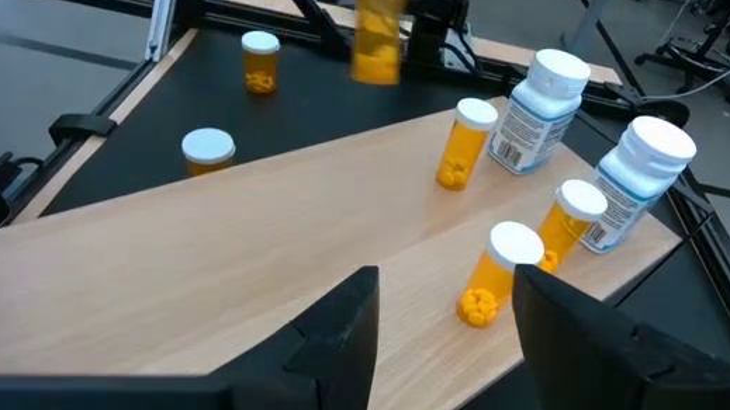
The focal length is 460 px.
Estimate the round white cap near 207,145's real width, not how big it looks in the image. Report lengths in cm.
4.5 cm
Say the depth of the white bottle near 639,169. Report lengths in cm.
26.4 cm
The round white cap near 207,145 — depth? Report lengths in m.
0.419 m
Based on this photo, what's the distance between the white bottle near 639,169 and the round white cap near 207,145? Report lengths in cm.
35.6 cm
